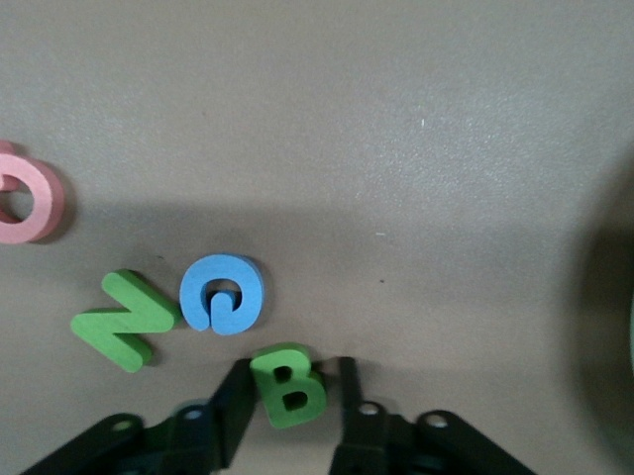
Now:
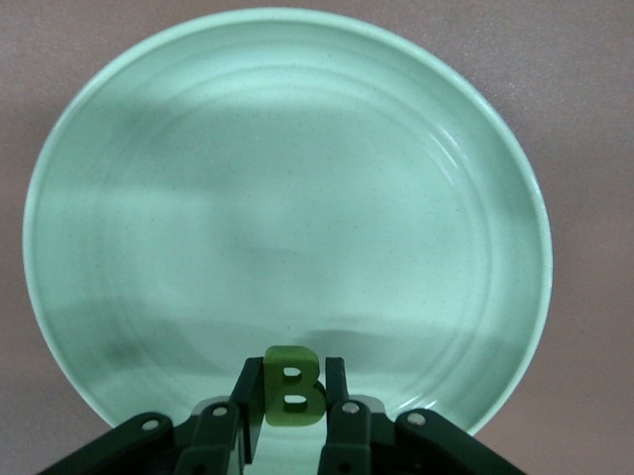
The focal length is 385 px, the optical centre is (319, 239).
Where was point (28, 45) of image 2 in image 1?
[608, 66]
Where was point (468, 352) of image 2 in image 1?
out of view
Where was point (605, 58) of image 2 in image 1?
out of view
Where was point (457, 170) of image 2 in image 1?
out of view
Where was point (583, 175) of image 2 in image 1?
out of view
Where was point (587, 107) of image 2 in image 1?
out of view
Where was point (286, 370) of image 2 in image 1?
moved
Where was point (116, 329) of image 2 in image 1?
out of view
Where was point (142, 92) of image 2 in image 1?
out of view
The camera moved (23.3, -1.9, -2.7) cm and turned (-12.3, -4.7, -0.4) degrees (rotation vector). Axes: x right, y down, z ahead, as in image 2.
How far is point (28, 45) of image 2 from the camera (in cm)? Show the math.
Same point in image 1: (608, 66)
Lens distortion: small
Corrected for the turn = (608, 66) rotated by (12.3, 4.7, 0.4) degrees = (710, -62)
Parallax in x = 710 - 28 = 682 px
Pixels from centre = 710 - 319 = 391 px
Depth = (focal length * move right - pixels from centre * move ahead) / parallax = (385 * 23.3 - 391 * (-2.7)) / 682 = (8970.5 - (-1055.7)) / 682 = 10026.2 / 682 = 14.7 cm
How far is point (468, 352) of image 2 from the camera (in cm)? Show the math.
Same point in image 1: out of view, so can't triangulate
Depth by eye ≈ 16.2 cm
